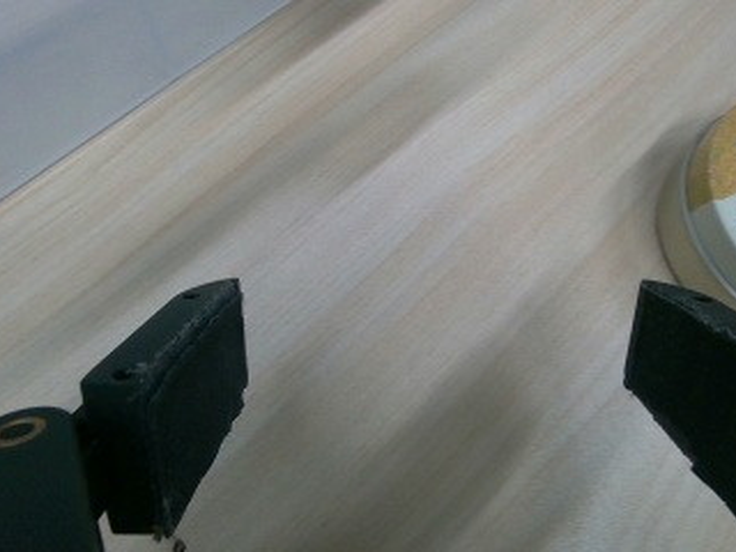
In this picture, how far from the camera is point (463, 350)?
12.7 centimeters, roughly.
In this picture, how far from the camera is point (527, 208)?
14.1 centimeters, roughly.
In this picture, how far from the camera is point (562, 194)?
14.3 centimeters, roughly.
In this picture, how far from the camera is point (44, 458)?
5.8 centimeters, roughly.
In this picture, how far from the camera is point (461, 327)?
12.9 centimeters, roughly.
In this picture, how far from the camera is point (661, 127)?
15.2 centimeters, roughly.
